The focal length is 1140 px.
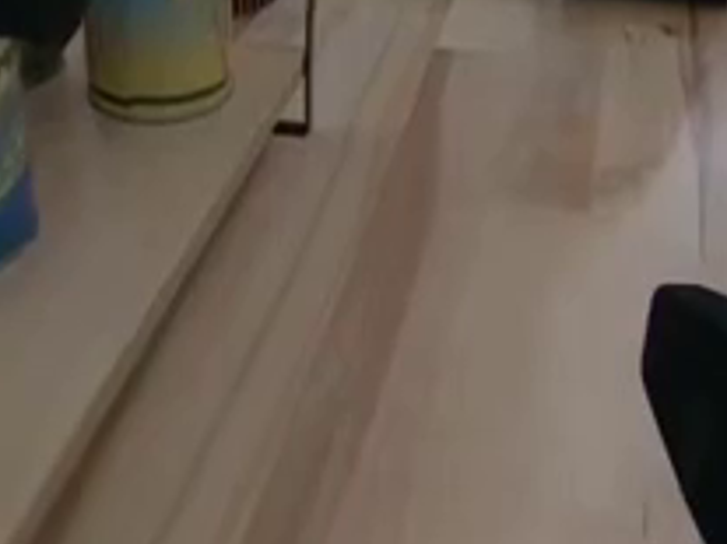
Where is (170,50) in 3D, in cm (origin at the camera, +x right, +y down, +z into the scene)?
(-8.2, -9.3, 46.9)

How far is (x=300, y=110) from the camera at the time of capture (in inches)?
23.40

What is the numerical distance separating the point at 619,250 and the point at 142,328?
8.70 inches

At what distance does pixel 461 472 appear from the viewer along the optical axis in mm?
398

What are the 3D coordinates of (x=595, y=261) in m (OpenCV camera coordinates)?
(0.095, -0.006, 0.496)

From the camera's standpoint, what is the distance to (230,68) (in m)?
0.536

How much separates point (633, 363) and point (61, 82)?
276 millimetres

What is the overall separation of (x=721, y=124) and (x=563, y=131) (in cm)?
8.1

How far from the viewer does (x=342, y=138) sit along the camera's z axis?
573mm

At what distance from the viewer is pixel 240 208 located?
516 mm

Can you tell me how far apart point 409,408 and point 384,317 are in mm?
52

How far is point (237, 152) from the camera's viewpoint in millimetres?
472

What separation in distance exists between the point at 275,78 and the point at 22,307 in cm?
19.6

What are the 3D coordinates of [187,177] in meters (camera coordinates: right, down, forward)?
(-0.072, -0.039, 0.455)

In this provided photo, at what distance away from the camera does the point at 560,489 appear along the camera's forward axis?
0.394m

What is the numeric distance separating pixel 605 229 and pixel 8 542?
0.305 meters

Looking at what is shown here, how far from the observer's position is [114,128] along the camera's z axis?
1.582ft

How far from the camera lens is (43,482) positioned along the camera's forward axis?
12.66 inches
